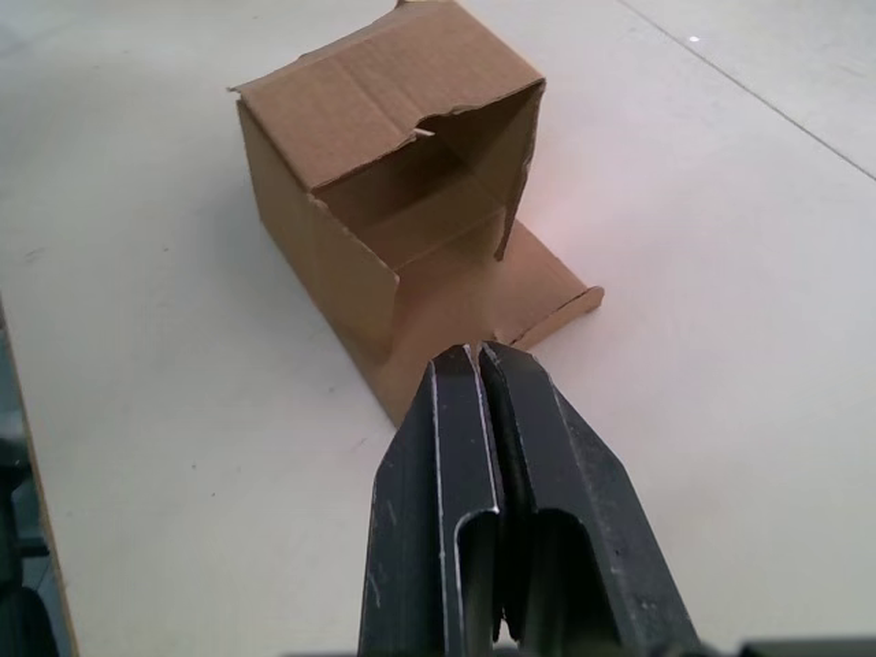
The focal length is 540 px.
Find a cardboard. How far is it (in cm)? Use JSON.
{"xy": [390, 143], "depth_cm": 18.1}
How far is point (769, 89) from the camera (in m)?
0.280
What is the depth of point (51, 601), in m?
0.185
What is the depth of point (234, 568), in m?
0.182
